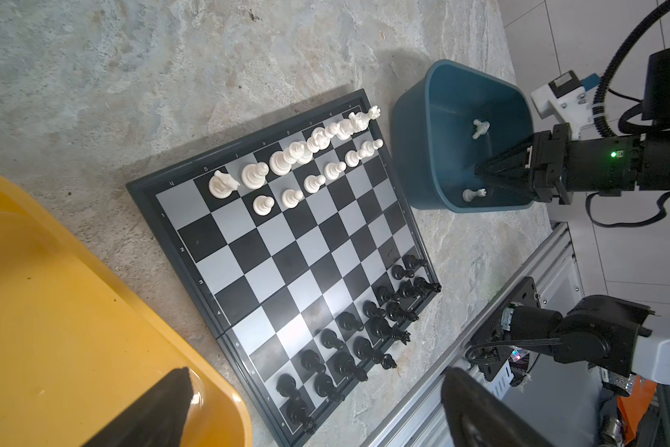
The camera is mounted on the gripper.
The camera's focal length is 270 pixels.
so is the blue bin near <457, 95> more than 70 centimetres from the fingertips in a straight line or what? Reply YES or NO.
NO
To reach the toppled black pawn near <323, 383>, which is stationary, would the blue bin near <457, 95> move closer to the camera or farther from the camera?
closer
Reply with right or left: which side of the toppled black pawn is the blue bin near <457, 95> on in the image?
right
